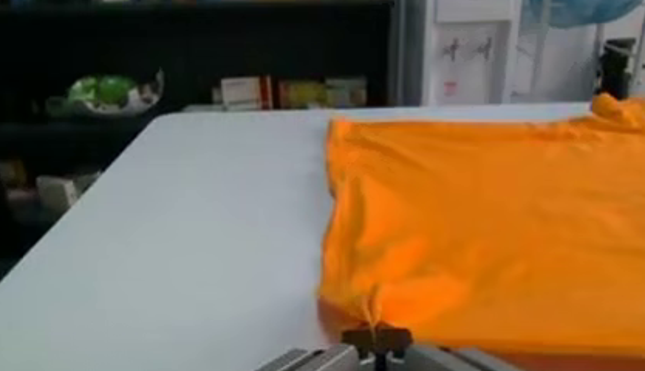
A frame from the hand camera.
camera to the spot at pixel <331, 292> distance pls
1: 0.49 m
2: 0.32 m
2

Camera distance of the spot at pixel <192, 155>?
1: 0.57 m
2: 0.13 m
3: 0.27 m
1

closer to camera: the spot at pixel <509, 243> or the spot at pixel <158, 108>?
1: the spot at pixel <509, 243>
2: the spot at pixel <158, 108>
1

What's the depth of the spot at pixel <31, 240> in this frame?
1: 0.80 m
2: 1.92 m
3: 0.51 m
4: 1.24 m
2

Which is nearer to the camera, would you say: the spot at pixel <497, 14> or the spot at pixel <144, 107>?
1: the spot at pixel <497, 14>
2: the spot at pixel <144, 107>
1

